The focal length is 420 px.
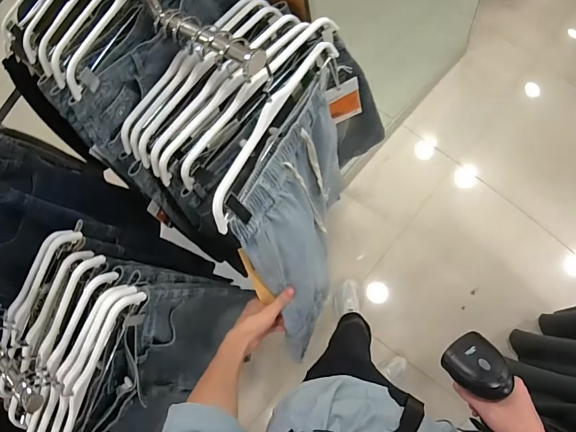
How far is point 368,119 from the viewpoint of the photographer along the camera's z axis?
969mm

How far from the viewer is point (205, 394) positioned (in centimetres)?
49.2

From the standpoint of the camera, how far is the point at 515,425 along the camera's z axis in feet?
1.205

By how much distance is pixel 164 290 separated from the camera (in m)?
0.657

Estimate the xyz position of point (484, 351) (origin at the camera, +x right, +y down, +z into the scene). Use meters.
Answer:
(0.226, 0.159, 0.426)

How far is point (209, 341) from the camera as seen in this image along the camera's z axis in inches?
35.40

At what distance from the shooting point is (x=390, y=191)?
167.1 cm

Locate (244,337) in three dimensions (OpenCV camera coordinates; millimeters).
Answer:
(-75, 192, 647)

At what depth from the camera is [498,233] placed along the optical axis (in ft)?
4.964

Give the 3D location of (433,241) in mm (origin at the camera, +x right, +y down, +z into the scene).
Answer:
(602, 104, 1645)

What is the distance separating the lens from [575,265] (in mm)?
1339

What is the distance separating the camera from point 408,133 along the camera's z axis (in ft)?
5.638
